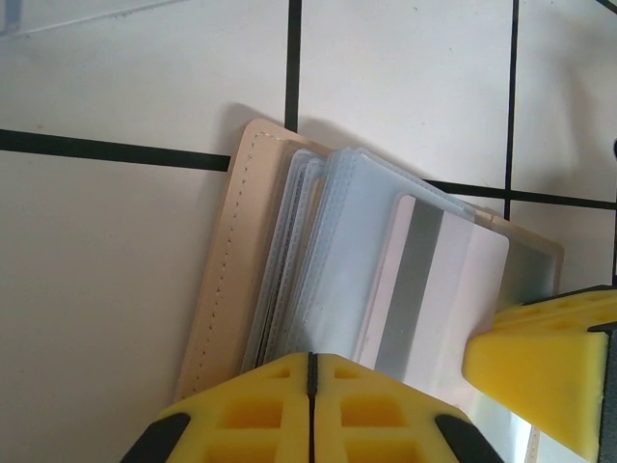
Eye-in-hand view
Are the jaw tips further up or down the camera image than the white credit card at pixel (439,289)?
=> Down.
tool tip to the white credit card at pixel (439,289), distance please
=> About 4.7 centimeters.
